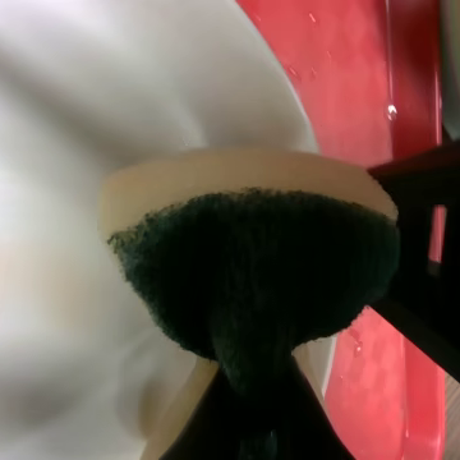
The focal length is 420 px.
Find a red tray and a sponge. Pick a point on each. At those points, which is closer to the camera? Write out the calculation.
Red tray: pixel (355, 46), depth ≈ 15.2 cm
Sponge: pixel (251, 231), depth ≈ 7.7 cm
Comparison: 7.7 < 15.2
Closer: sponge
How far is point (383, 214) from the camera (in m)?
0.10
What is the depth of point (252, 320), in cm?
7.7
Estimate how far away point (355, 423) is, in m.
0.19
